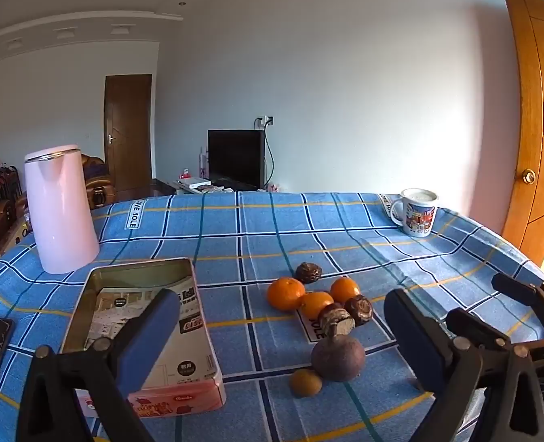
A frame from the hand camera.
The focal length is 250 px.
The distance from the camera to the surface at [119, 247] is 42.1 centimetres.
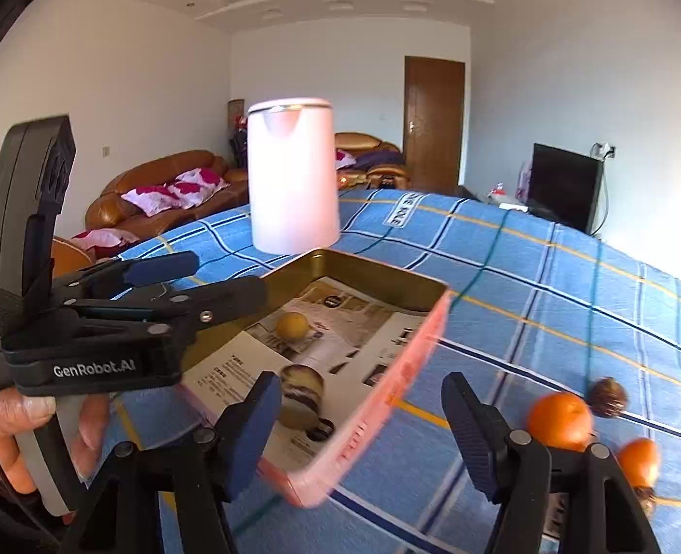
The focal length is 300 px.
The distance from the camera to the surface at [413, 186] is 423.8 centimetres.
